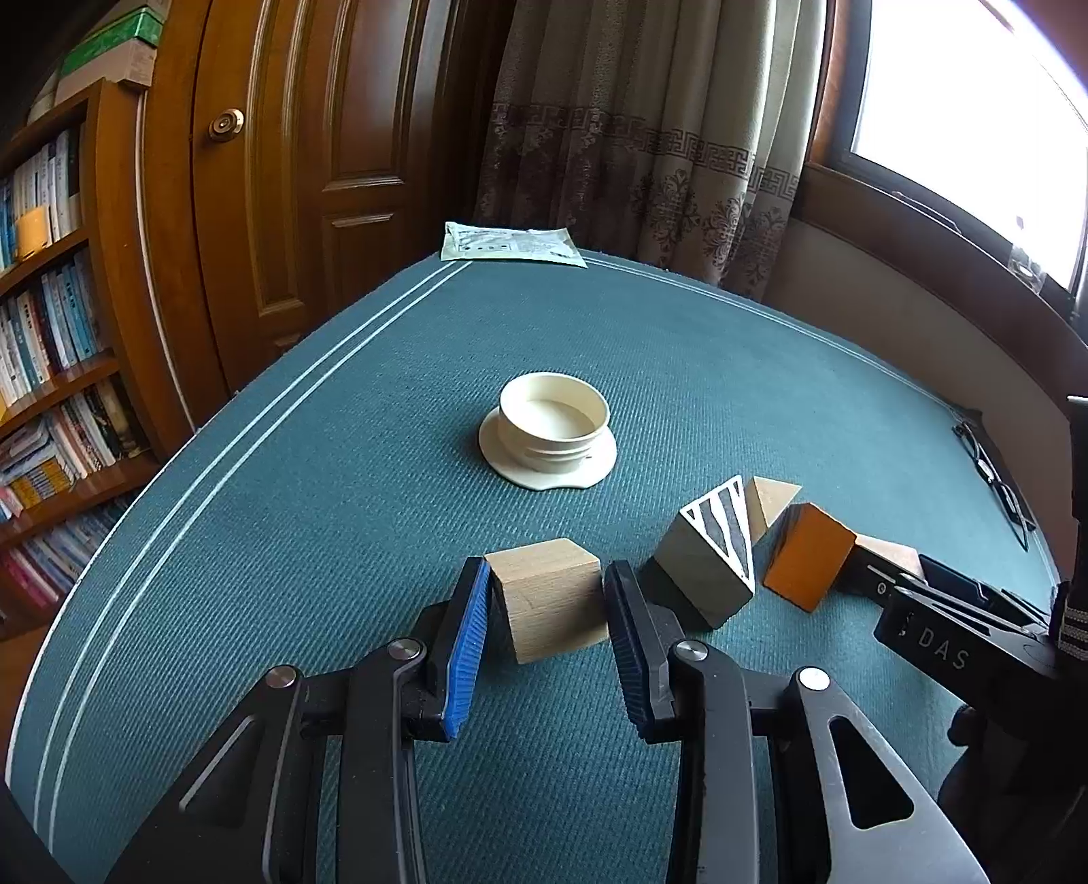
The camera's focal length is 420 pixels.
Question: Work out how far the white cup located at [549, 421] is from the camera's viewpoint.
Answer: About 18.5 centimeters

Question: Please check if the white cup located at [549, 421]'s width goes beyond 10 centimeters.
Answer: Nope

Question: how far away is the pale wooden block located at [549, 584] from the white cup located at [549, 421]
Answer: About 9.0 centimeters

